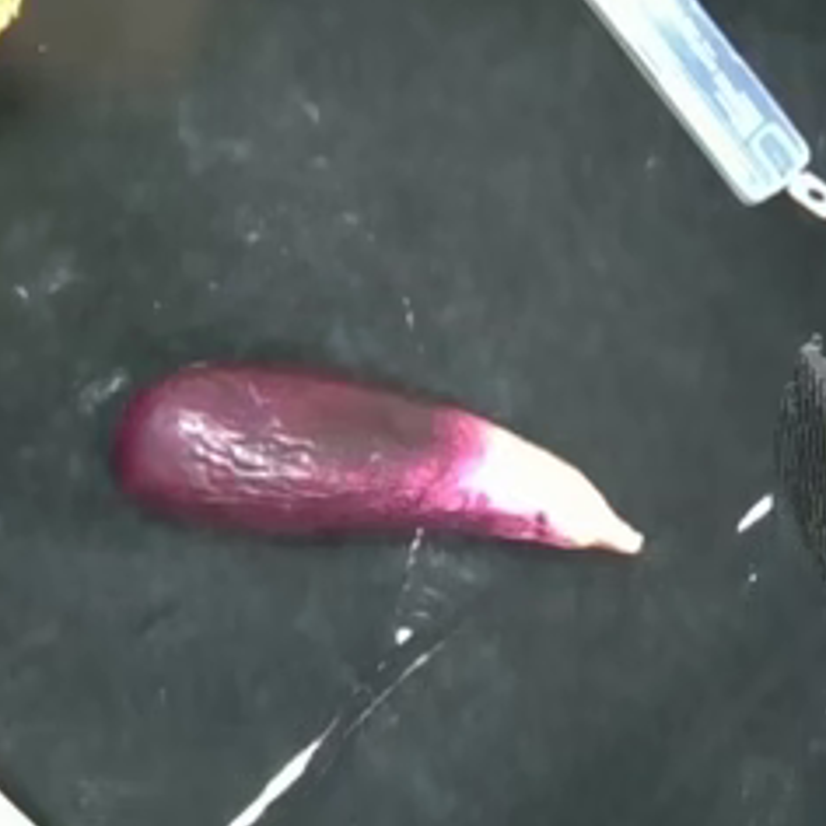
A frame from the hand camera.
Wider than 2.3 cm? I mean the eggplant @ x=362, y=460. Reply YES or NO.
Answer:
YES
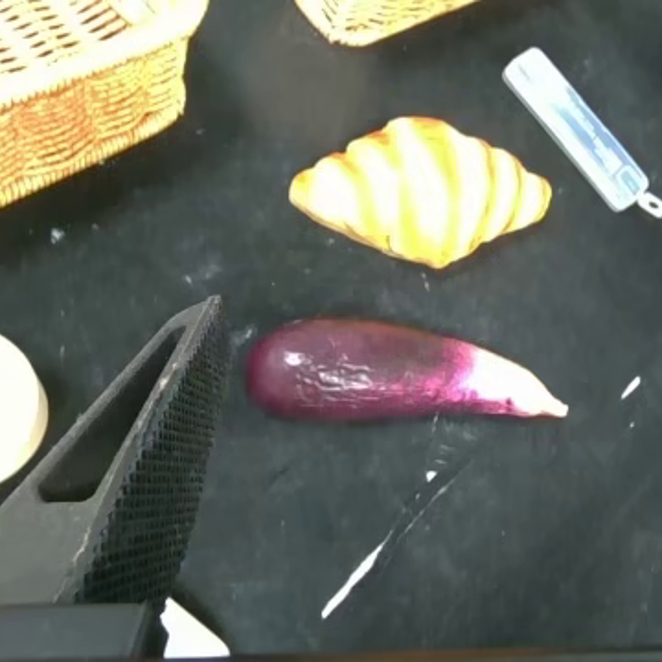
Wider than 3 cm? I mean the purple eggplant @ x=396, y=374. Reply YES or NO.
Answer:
YES
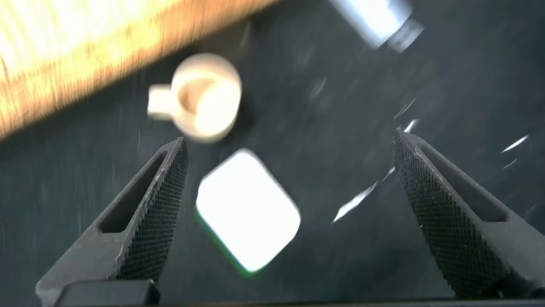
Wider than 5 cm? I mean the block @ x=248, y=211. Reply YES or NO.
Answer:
YES
